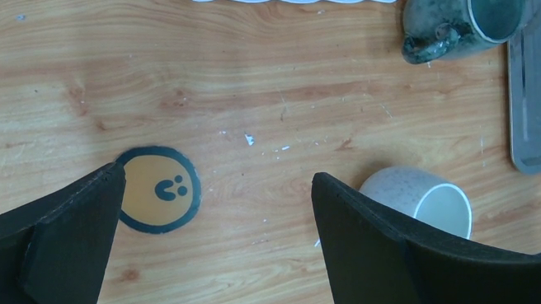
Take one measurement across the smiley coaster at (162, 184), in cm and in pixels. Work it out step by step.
Actual size ≈ 8.2 cm
Opposite edges: (156, 147), (162, 232)
Size in the image = √((162 − 156)² + (232 − 147)²) = 85 px
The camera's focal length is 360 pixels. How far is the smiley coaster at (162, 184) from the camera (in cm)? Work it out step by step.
Depth = focal length × actual size / size in the image = 360 × 8.2 / 85 = 34.7 cm
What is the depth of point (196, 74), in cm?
34.4
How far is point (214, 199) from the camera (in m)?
0.354
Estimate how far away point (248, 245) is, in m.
0.368
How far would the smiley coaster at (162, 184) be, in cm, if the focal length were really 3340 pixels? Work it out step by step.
Depth = focal length × actual size / size in the image = 3340 × 8.2 / 85 = 322.2 cm
